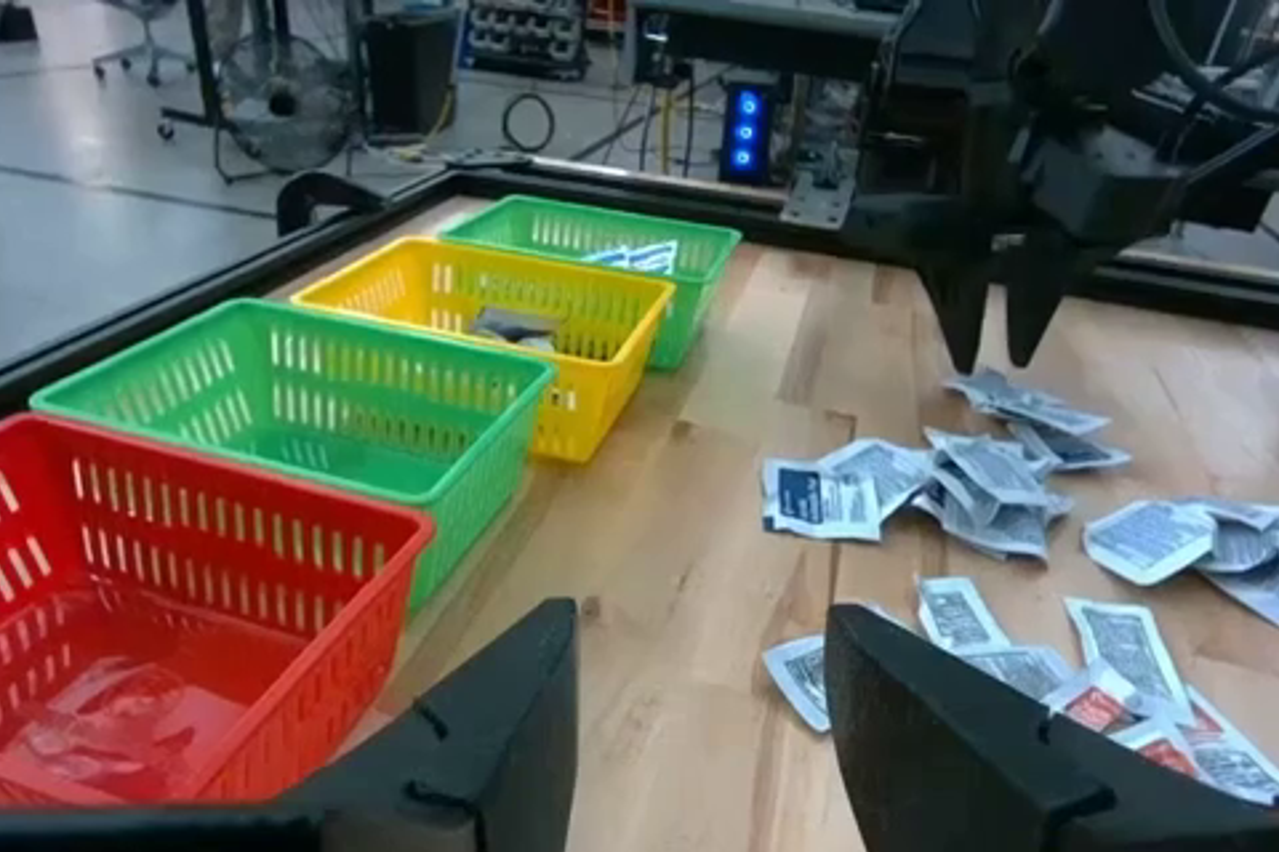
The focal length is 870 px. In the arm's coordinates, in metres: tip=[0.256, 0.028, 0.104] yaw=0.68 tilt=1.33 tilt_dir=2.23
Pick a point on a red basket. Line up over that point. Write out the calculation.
Red basket: at (86, 611)
Going straight down, the gripper lands: below the image
Offset right in the image ~ -0.183 m
Offset up in the image ~ 0.134 m
Image right, in the arm's axes = (cos(yaw), sin(yaw)) = (cos(0.68), sin(0.68)) = (0.778, 0.629)
Image up, in the arm's axes = (-sin(yaw), cos(yaw)) = (-0.629, 0.778)
Move = offset right * image right + offset up * image up = -0.183 * (0.778, 0.629) + 0.134 * (-0.629, 0.778) = (-0.227, -0.011) m
Goal = tip + move = (0.256, 0.028) + (-0.227, -0.011) = (0.029, 0.017) m
Length of the move = sqrt((-0.227)**2 + (-0.011)**2) = 0.227 m
Lined up before the move (within 0.02 m)? 0.227 >= 0.02, so no
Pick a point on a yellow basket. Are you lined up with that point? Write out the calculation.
Yellow basket: at (425, 283)
Going straight down, the gripper lands: below the image
Offset right in the image ~ -0.119 m
Offset up in the image ~ 0.384 m
Image right, in the arm's axes = (cos(yaw), sin(yaw)) = (cos(0.68), sin(0.68)) = (0.778, 0.629)
Image up, in the arm's axes = (-sin(yaw), cos(yaw)) = (-0.629, 0.778)
Move = offset right * image right + offset up * image up = -0.119 * (0.778, 0.629) + 0.384 * (-0.629, 0.778) = (-0.334, 0.224) m
Goal = tip + move = (0.256, 0.028) + (-0.334, 0.224) = (-0.078, 0.252) m
Length of the move = sqrt((-0.334)**2 + 0.224**2) = 0.402 m
Lined up (within 0.02 m)? 0.402 >= 0.02, so no
